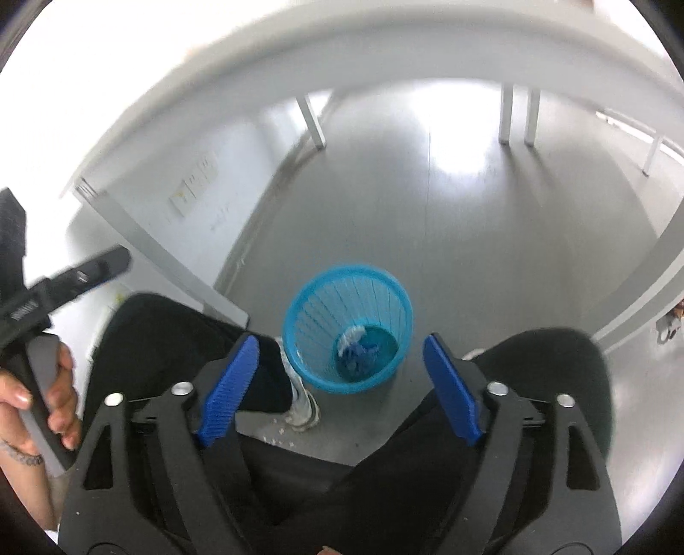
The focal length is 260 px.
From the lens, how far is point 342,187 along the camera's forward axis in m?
1.147

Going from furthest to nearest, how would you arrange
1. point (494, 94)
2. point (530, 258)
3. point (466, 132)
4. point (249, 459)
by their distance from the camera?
1. point (494, 94)
2. point (466, 132)
3. point (530, 258)
4. point (249, 459)

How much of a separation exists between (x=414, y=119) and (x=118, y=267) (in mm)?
1639

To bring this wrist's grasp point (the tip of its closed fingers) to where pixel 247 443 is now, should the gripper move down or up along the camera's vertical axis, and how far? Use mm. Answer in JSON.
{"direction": "down", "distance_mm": 187}

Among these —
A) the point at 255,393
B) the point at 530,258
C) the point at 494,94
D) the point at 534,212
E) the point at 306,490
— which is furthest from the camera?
the point at 494,94

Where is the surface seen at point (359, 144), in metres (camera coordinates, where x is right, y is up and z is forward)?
(0.107, 0.699, 1.329)

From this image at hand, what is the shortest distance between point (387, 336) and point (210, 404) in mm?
700

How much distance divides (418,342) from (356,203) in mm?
626

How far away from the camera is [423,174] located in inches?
41.50

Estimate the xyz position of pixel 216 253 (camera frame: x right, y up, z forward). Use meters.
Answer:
(-0.478, 0.066, 0.939)

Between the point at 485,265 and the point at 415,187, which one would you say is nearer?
the point at 485,265

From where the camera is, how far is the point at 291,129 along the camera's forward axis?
1.319 m

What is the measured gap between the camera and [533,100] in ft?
2.554

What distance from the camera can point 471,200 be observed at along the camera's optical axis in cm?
90.6

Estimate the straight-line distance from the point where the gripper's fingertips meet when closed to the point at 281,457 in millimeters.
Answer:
245

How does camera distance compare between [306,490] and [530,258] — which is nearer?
[306,490]

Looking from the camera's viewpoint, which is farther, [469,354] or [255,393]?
[469,354]

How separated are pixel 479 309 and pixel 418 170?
68.4 centimetres

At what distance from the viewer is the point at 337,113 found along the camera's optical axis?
5.467ft

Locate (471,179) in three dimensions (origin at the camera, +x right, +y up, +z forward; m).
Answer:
(0.556, 0.384, 0.964)

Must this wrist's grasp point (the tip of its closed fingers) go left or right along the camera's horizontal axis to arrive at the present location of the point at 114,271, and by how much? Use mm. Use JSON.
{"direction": "left", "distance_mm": 146}

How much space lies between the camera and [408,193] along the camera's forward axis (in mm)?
1013

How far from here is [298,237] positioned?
1.047 meters

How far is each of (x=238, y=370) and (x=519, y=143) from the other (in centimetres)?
151.8

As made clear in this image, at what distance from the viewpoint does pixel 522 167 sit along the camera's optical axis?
0.925m

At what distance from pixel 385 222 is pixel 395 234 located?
7.3cm

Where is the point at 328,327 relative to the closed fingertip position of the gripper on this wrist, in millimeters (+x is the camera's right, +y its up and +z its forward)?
(-31, -118, 573)
